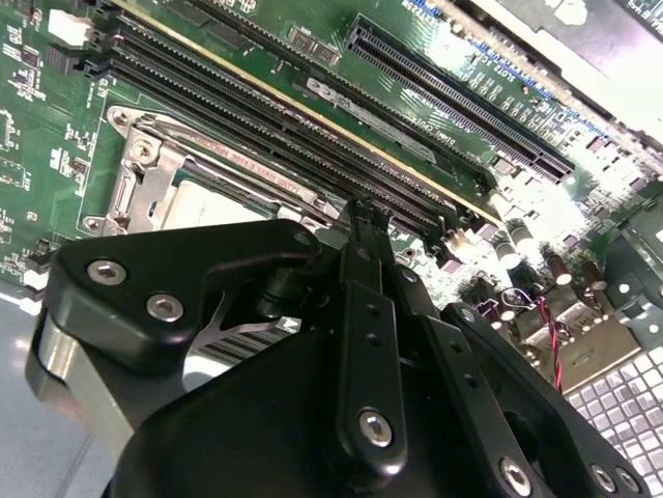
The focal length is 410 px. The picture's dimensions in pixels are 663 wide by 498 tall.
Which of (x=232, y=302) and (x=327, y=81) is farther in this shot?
(x=327, y=81)

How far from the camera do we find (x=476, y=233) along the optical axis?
0.490 feet

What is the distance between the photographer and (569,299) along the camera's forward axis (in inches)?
6.94

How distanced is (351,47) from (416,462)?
0.110m

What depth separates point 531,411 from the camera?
0.310ft

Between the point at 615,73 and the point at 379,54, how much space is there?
0.233ft

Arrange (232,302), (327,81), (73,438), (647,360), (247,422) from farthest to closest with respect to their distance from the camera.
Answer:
1. (73,438)
2. (647,360)
3. (327,81)
4. (232,302)
5. (247,422)

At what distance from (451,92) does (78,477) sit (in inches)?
8.16

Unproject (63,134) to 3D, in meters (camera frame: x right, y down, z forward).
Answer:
(-0.102, -0.043, 0.155)

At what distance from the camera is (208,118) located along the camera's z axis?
0.473ft

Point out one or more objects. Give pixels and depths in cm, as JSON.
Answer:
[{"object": "cpu", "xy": [202, 211], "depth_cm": 16.4}]

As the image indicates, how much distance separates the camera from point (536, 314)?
189 mm

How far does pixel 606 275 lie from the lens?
0.579 feet

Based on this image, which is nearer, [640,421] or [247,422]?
[247,422]

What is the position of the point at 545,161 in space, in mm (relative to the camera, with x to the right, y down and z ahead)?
(75, -29, 141)

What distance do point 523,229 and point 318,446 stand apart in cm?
13.6

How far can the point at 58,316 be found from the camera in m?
0.071

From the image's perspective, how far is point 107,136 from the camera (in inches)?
6.09
